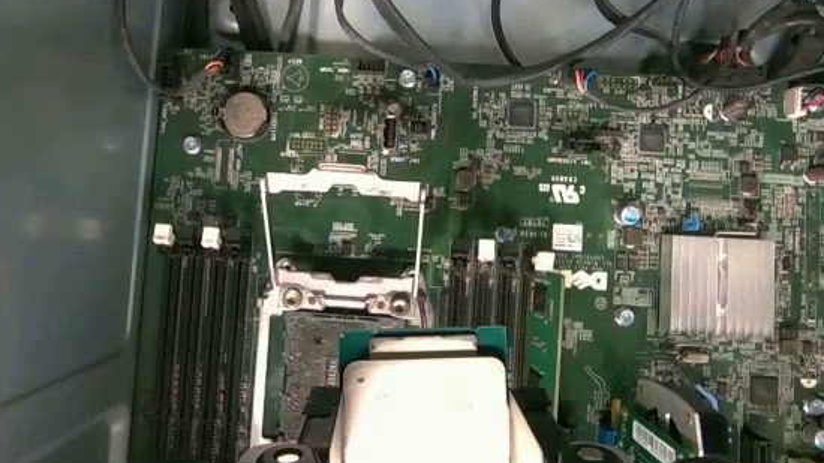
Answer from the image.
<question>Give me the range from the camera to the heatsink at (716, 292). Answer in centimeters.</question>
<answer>Around 24.7 cm.</answer>
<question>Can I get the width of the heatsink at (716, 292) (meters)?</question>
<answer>About 0.045 m.</answer>
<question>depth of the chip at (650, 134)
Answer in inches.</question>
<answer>10.3 in from the camera.</answer>
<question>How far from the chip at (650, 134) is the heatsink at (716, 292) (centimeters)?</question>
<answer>It comes to 7.2 cm.</answer>
